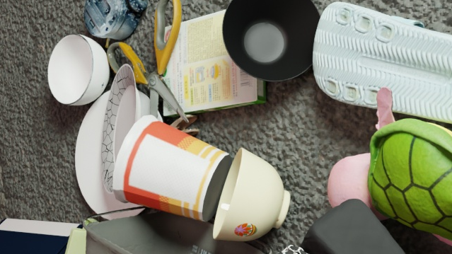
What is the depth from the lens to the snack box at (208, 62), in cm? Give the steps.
Edges: (181, 22), (229, 108)
True span across the view ≈ 13.6 cm
Apparent span = √((229 - 181)² + (108 - 22)²) = 98 px
Focal length ≈ 650 px
Distance = focal length × true span / apparent span = 650 × 13.6 / 98 = 90.2 cm
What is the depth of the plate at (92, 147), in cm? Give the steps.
Edges: (107, 91), (97, 214)
True span across the view ≈ 19.3 cm
Apparent span = √((107 - 97)² + (214 - 91)²) = 123 px
Distance = focal length × true span / apparent span = 650 × 19.3 / 123 = 102.0 cm
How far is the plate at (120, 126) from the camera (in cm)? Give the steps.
Edges: (130, 65), (107, 192)
True span across the view ≈ 18.7 cm
Apparent span = √((130 - 107)² + (192 - 65)²) = 129 px
Distance = focal length × true span / apparent span = 650 × 18.7 / 129 = 94.2 cm
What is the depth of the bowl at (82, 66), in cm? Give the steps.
Edges: (78, 34), (78, 105)
True span across the view ≈ 11.5 cm
Apparent span = 105 - 34 = 71 px
Distance = focal length × true span / apparent span = 650 × 11.5 / 71 = 105.3 cm
